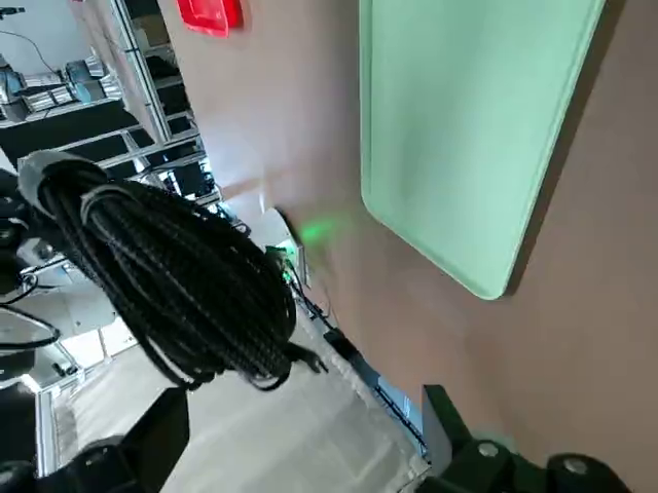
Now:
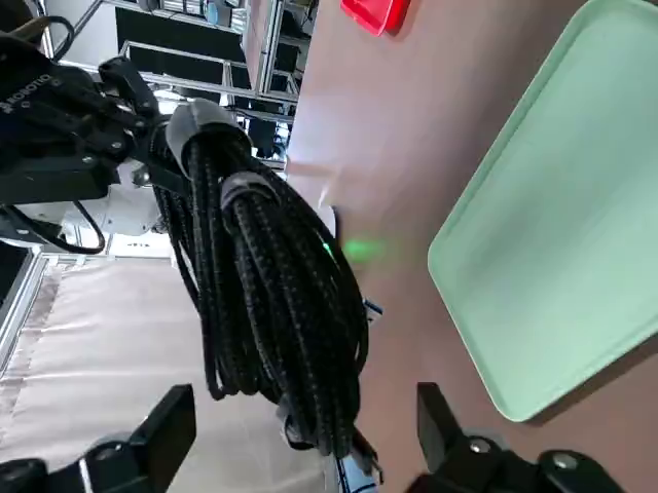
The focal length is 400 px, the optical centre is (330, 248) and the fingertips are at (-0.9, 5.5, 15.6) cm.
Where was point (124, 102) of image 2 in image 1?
[3, 199]
